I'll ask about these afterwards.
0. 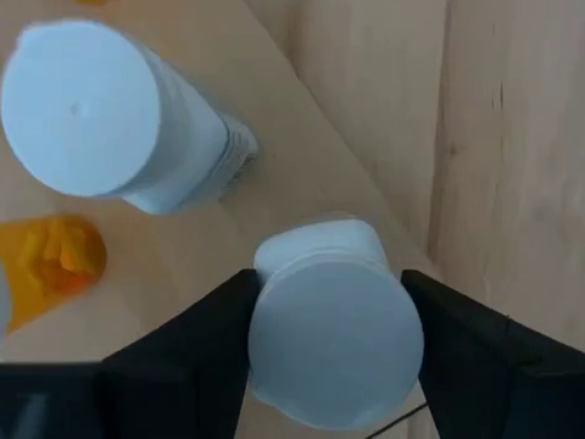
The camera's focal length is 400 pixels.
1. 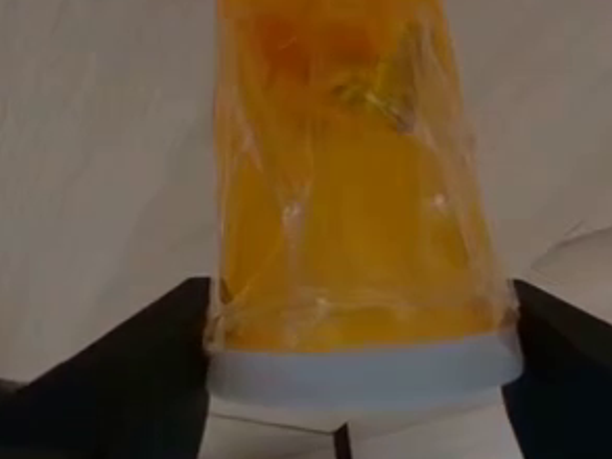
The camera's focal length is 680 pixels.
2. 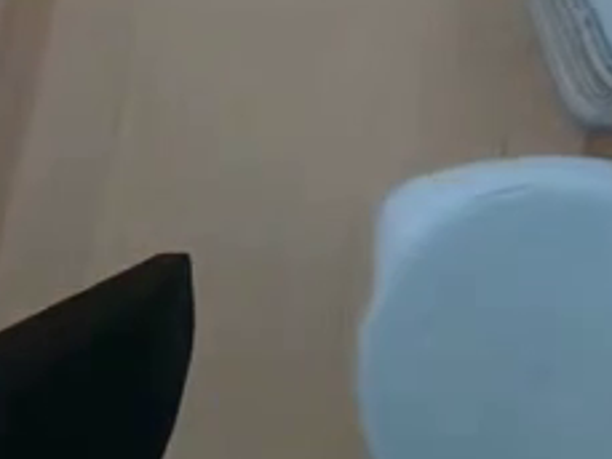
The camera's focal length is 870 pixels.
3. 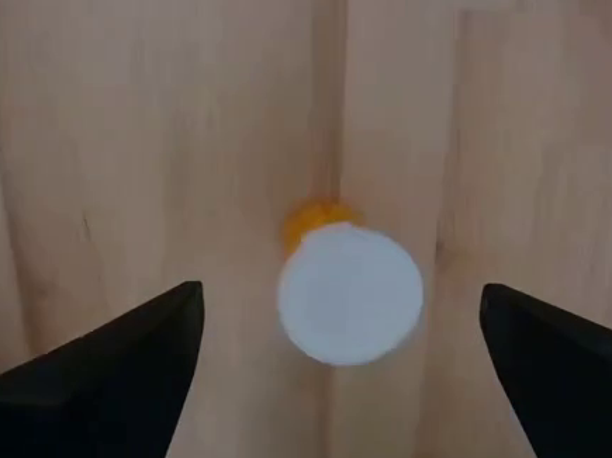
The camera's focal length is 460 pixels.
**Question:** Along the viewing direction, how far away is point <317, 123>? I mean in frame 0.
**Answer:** 166 millimeters

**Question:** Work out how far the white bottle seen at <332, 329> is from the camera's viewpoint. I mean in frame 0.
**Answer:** 86 millimeters

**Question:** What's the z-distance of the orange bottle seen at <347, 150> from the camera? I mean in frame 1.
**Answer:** 87 millimeters

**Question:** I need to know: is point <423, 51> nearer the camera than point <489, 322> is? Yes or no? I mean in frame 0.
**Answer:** no

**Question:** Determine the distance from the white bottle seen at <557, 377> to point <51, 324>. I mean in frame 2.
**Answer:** 49 millimeters

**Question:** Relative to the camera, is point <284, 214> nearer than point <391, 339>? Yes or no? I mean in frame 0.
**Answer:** no

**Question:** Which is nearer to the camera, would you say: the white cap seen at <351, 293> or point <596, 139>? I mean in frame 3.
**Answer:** the white cap seen at <351, 293>

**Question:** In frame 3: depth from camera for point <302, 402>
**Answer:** 225 millimeters

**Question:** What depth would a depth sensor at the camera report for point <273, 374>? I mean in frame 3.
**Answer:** 219 millimeters

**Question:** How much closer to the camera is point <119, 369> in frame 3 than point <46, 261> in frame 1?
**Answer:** 135 millimeters

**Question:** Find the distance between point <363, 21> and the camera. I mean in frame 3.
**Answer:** 182 millimeters

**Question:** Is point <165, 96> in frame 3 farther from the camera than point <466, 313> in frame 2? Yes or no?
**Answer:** yes

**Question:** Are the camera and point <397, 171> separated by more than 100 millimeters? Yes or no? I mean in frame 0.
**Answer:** yes

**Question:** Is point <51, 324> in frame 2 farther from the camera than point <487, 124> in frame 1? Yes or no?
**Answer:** no

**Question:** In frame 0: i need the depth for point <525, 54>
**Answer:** 195 millimeters

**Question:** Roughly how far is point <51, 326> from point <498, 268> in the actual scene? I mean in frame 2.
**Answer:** 43 millimeters

